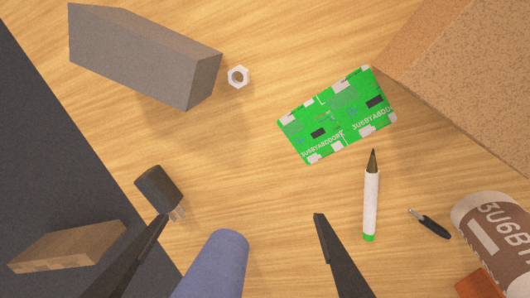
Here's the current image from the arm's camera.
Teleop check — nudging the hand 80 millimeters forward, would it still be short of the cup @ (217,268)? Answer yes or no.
No.
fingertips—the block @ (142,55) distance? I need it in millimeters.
123 millimeters.
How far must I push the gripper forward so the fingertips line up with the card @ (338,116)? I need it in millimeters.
80 millimeters.
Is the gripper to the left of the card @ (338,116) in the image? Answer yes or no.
Yes.
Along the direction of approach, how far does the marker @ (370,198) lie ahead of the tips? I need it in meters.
0.070 meters.
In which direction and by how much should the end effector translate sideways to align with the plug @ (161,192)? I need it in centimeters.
Left 9.3 centimeters.
